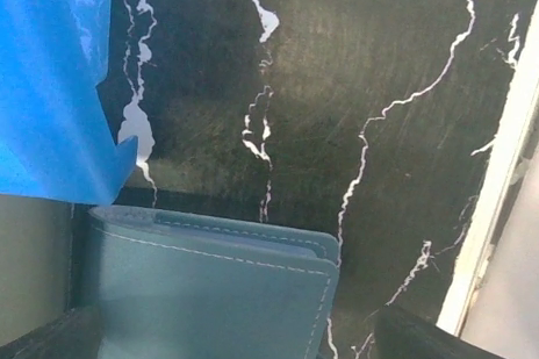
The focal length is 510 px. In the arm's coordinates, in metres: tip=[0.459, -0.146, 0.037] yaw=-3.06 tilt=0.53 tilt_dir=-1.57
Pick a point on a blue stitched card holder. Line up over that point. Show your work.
Blue stitched card holder: pixel (209, 287)
Spot straight below the gripper: (236, 315)
Error right in the image ≈ -0.007 m
Error up in the image ≈ 0.010 m
Image right, in the arm's axes = (cos(yaw), sin(yaw)) = (cos(-3.06), sin(-3.06)) = (-0.997, -0.082)
Image up, in the arm's axes = (-sin(yaw), cos(yaw)) = (0.082, -0.997)
Move = error right × image right + error up × image up = -0.007 × (-0.997, -0.082) + 0.010 × (0.082, -0.997) = (0.008, -0.009) m
Target = tip + move = (0.459, -0.146) + (0.008, -0.009) = (0.467, -0.155) m
Length of the move = √(0.008² + (-0.009)²) = 0.012 m
Lined up to begin with (within 0.02 m)? 0.012 < 0.02, so yes
